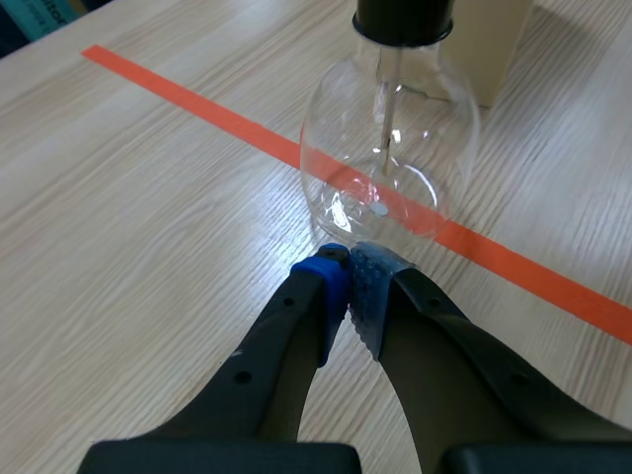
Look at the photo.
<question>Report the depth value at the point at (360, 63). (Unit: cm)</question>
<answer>Depth: 16.0 centimetres.</answer>
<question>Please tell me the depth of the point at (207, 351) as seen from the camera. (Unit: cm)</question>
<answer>Approximately 20.5 centimetres.</answer>
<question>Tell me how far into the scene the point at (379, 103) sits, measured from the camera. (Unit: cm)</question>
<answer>Roughly 16.6 centimetres from the viewpoint.</answer>
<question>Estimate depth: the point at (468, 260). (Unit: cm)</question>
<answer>Maybe 22.6 centimetres.</answer>
